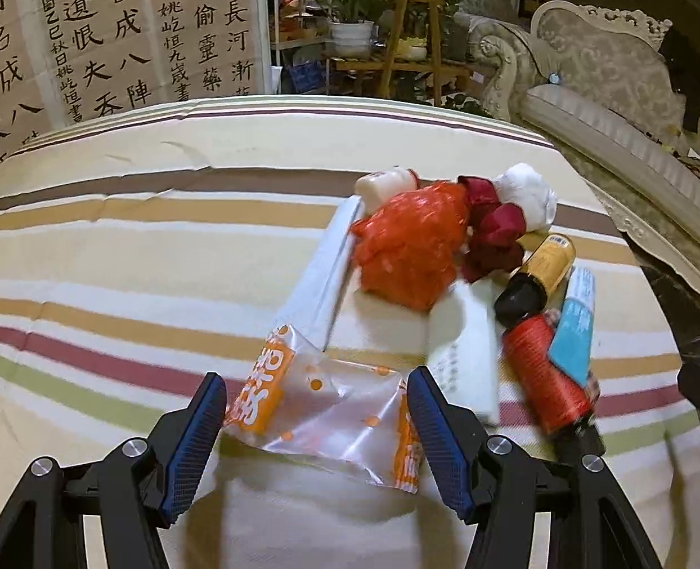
I wonder if the spot at pixel (x=458, y=293) is further away from the camera than the spot at pixel (x=408, y=558). True or false? Answer: True
I wonder if the spot at pixel (x=477, y=198) is further away from the camera than the spot at pixel (x=254, y=182). True or false? Answer: False
I wonder if the spot at pixel (x=484, y=112) is further away from the camera than the spot at pixel (x=209, y=170). True or false? Answer: True
How far from the camera would you say the spot at pixel (x=183, y=199) is, in centimetres? Answer: 21.1 cm
